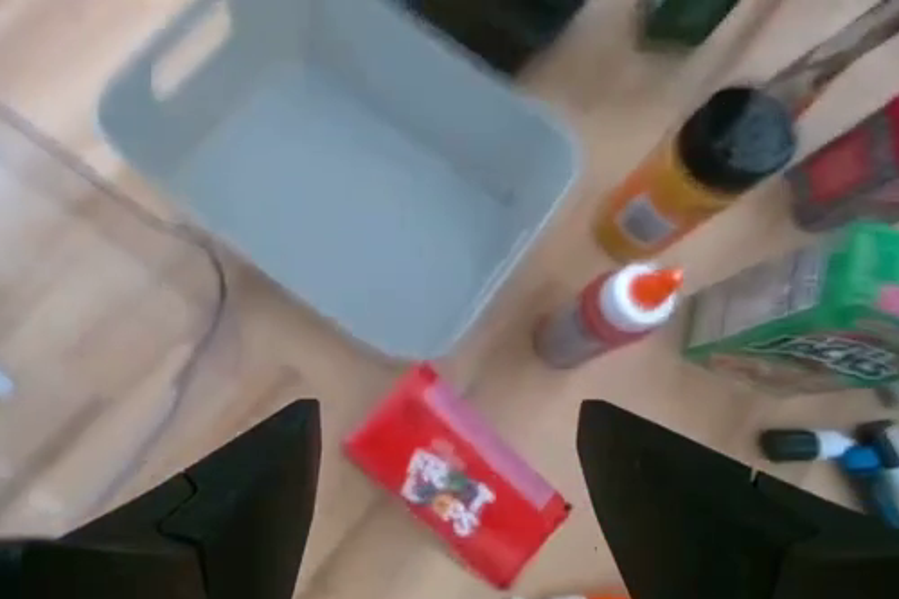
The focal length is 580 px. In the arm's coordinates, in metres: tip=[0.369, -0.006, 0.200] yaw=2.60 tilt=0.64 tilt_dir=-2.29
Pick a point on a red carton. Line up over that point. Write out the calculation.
Red carton: at (453, 477)
Spot straight below the gripper: (397, 459)
Offset right in the image: about 0.018 m
Offset up in the image: about -0.005 m
Image right, in the arm's axes = (cos(yaw), sin(yaw)) = (cos(2.60), sin(2.60)) = (-0.857, 0.516)
Image up, in the arm's axes = (-sin(yaw), cos(yaw)) = (-0.516, -0.857)
Move = offset right * image right + offset up * image up = 0.018 * (-0.857, 0.516) + (-0.005) * (-0.516, -0.857) = (-0.013, 0.014) m
Goal = tip + move = (0.369, -0.006) + (-0.013, 0.014) = (0.356, 0.008) m
Length of the move = sqrt((-0.013)^2 + 0.014^2) = 0.019 m
Lined up to begin with (within 0.02 m)? 0.019 < 0.02, so yes
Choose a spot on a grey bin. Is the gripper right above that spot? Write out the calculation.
Grey bin: at (342, 171)
Spot straight below the gripper: (397, 459)
Offset right in the image: about -0.019 m
Offset up in the image: about 0.174 m
Image right, in the arm's axes = (cos(yaw), sin(yaw)) = (cos(2.60), sin(2.60)) = (-0.857, 0.516)
Image up, in the arm's axes = (-sin(yaw), cos(yaw)) = (-0.516, -0.857)
Move = offset right * image right + offset up * image up = -0.019 * (-0.857, 0.516) + 0.174 * (-0.516, -0.857) = (-0.074, -0.159) m
Goal = tip + move = (0.369, -0.006) + (-0.074, -0.159) = (0.295, -0.165) m
Length of the move = sqrt((-0.074)^2 + (-0.159)^2) = 0.175 m
Lined up (within 0.02 m)? 0.175 >= 0.02, so no
